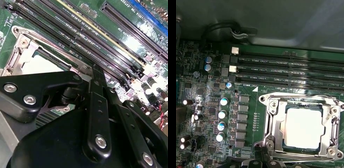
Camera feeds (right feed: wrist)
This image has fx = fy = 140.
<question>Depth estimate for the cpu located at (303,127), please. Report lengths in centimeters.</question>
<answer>About 15.3 cm.</answer>
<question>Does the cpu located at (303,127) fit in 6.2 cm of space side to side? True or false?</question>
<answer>True.</answer>
